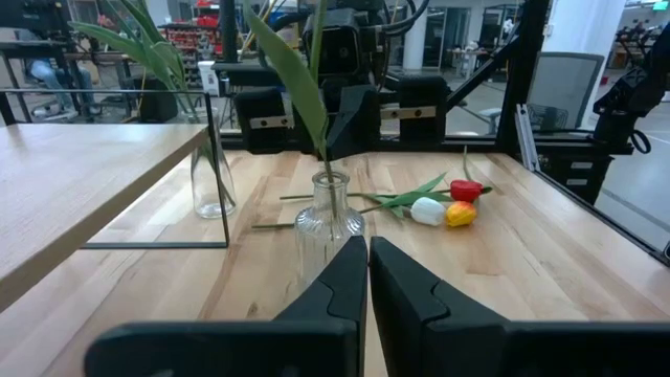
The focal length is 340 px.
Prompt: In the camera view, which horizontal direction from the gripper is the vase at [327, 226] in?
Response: left

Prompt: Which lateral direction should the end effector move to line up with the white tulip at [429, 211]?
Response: right

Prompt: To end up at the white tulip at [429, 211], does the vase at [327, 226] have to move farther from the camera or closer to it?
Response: farther

